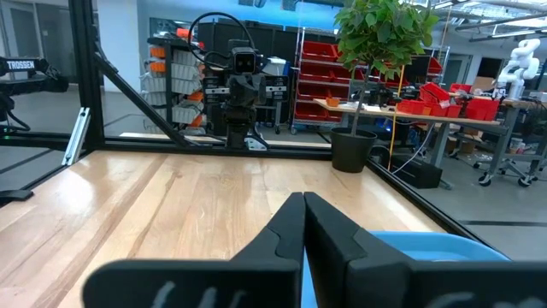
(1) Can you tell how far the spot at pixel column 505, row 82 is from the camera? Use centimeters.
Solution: 273 centimeters.
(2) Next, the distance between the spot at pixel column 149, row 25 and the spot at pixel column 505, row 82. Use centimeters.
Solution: 463 centimeters.
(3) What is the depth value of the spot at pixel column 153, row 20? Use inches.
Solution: 165 inches.
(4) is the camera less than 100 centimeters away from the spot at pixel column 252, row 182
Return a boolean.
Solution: True
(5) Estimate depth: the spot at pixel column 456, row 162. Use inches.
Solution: 150 inches.
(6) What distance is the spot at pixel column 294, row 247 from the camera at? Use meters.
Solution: 0.06 meters.
